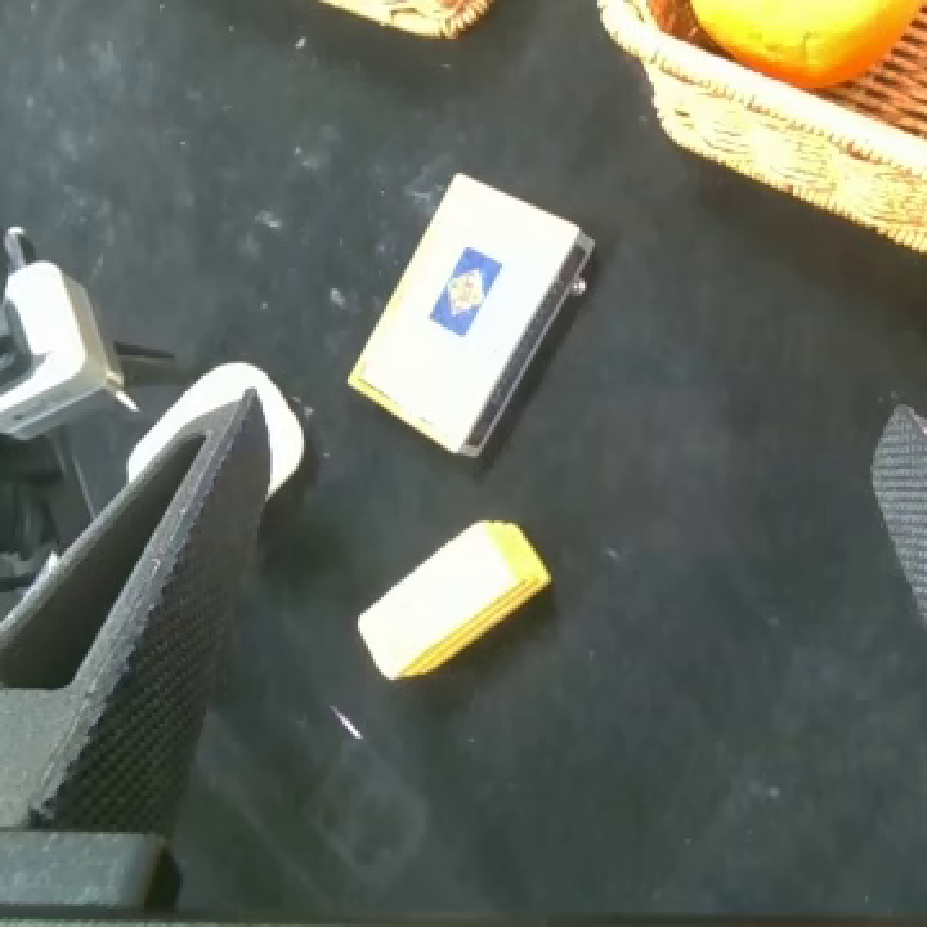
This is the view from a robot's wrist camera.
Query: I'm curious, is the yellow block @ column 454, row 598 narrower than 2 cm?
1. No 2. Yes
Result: 1.
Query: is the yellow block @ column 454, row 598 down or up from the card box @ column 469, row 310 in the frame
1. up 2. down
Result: 2.
